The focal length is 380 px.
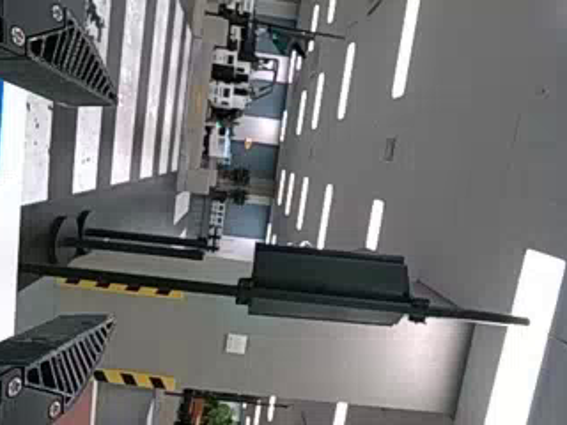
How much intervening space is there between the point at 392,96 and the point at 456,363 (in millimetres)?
2933

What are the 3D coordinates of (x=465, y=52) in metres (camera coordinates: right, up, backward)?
(1.402, 1.249, -3.074)

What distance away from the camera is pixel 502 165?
2.51 meters

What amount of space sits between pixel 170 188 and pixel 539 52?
4.51m

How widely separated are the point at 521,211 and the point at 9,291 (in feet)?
8.28

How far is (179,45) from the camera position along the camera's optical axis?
16.595ft

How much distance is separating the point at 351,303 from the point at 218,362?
1141mm

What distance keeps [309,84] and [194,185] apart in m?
4.37

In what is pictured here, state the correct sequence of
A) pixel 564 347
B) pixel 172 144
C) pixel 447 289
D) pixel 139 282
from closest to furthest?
pixel 139 282
pixel 564 347
pixel 447 289
pixel 172 144

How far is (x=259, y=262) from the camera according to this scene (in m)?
1.69

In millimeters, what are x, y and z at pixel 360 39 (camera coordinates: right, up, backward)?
(1143, 2599, -5830)

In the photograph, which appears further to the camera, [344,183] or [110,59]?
[344,183]

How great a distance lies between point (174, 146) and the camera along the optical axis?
5.51 m

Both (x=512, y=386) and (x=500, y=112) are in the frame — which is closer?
(x=512, y=386)

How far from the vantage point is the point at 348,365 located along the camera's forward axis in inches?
97.45

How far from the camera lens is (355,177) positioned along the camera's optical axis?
5365 millimetres

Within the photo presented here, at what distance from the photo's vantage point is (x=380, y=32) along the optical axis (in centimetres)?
504.1

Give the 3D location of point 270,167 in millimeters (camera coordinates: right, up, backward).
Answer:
(-418, 1343, -11390)

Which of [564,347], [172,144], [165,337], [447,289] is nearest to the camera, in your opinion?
[564,347]

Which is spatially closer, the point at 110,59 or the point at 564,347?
the point at 564,347

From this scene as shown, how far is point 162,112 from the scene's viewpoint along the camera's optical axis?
447.8 centimetres

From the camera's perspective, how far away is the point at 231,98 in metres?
8.29

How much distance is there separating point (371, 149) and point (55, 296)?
385.8cm
